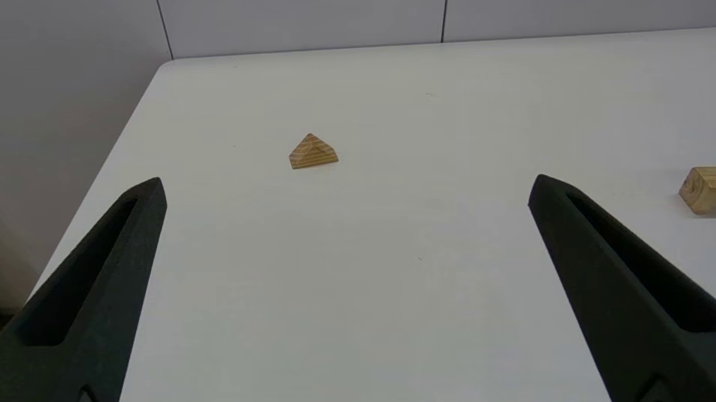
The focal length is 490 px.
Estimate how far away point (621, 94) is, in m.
0.579
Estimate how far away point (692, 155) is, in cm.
48.0
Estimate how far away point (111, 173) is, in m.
0.505
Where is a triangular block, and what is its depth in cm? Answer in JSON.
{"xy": [314, 152], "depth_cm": 49.4}
